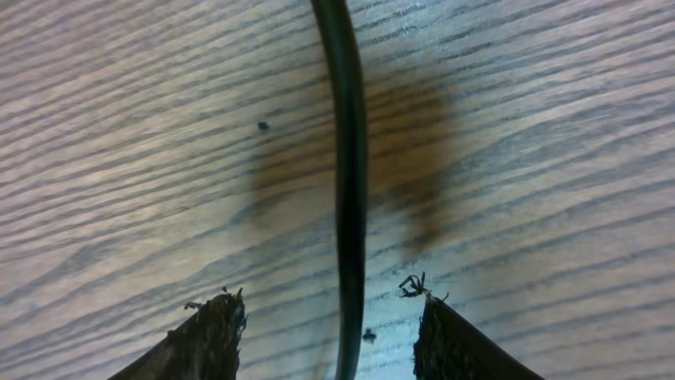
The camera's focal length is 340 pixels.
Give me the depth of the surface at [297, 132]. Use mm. 108 millimetres
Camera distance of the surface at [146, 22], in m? 0.106 metres
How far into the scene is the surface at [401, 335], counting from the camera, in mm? 123 millimetres
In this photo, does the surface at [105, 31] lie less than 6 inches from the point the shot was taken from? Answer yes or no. Yes
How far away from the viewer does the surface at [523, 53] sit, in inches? 3.7 inches
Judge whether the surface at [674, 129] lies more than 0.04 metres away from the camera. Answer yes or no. Yes
